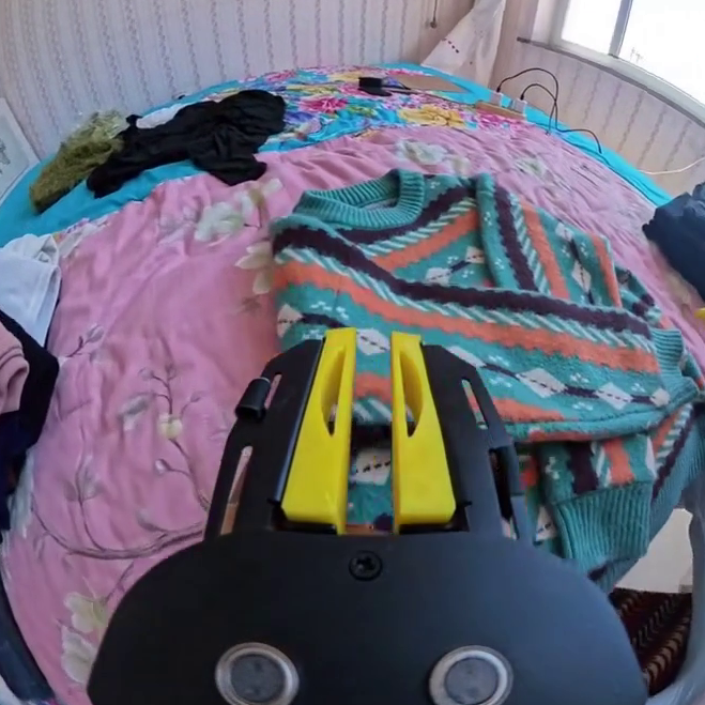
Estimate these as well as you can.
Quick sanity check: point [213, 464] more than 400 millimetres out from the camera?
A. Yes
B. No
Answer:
B
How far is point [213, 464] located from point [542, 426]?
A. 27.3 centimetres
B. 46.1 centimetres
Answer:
A
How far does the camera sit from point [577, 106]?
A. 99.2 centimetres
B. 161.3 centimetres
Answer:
A
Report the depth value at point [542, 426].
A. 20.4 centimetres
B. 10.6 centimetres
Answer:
A
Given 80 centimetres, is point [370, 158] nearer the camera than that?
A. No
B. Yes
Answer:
B
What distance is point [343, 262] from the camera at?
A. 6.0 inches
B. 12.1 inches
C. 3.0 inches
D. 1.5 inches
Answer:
B
